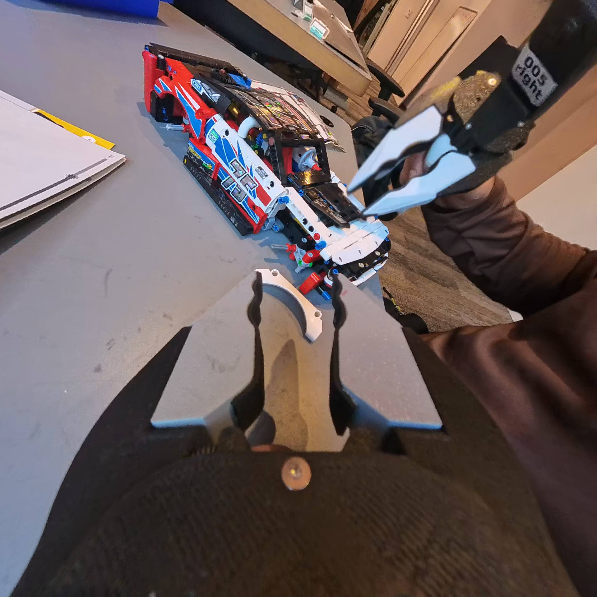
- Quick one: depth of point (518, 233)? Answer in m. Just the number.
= 0.321
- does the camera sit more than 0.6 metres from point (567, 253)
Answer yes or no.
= No.
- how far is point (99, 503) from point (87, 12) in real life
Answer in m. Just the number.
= 0.500
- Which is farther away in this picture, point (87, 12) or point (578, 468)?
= point (87, 12)
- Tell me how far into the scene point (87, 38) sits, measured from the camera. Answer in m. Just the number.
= 0.269
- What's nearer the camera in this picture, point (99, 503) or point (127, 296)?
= point (99, 503)
